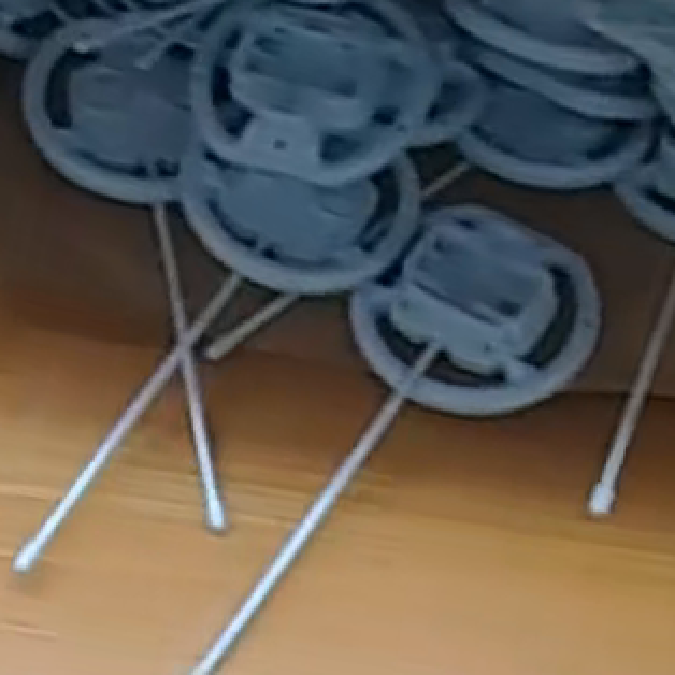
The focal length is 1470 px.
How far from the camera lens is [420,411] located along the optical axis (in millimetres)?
611

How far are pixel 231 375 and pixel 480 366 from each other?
0.342 ft

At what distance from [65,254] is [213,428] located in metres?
0.122

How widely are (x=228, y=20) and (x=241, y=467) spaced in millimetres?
201

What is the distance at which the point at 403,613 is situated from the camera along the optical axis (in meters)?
0.573

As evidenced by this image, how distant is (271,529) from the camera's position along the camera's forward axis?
58.4 cm

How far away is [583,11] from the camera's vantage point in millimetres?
613

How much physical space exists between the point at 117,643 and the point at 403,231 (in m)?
0.211

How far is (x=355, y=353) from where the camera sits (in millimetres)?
630

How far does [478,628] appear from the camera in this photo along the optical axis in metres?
0.575

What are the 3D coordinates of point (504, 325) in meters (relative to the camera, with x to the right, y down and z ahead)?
(0.069, -0.005, 0.613)

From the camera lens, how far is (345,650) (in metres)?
0.564

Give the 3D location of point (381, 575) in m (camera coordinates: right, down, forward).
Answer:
(0.017, 0.092, 0.577)

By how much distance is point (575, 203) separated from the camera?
671 mm

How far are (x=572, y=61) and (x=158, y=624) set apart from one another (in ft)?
0.978

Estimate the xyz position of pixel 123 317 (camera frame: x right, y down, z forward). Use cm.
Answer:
(-9.6, -0.9, 66.5)

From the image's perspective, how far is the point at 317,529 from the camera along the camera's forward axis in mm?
582

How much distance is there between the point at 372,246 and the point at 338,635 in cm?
16.9

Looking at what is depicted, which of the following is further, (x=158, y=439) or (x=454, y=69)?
(x=454, y=69)

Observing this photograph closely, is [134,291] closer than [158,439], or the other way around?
[158,439]
